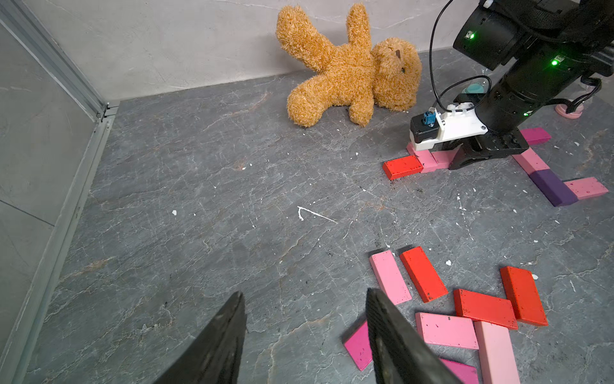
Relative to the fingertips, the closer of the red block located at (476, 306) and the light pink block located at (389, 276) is the light pink block.
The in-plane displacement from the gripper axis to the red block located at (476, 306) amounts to 20.0 cm right and 14.7 cm down.
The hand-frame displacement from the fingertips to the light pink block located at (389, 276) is 10.5 cm right, 13.3 cm down and 13.1 cm forward.
